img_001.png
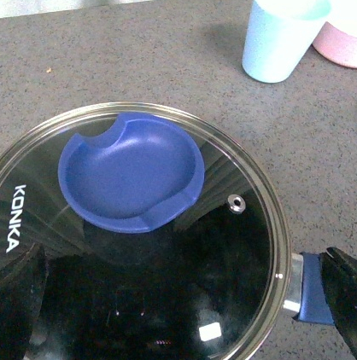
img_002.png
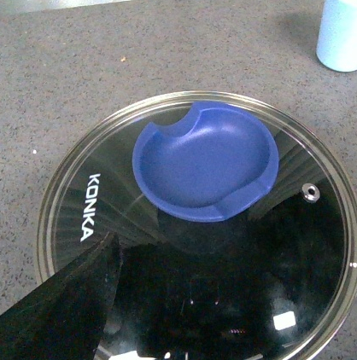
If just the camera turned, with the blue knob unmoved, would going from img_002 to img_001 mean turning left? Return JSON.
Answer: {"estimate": "no"}
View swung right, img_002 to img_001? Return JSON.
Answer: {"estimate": "yes"}
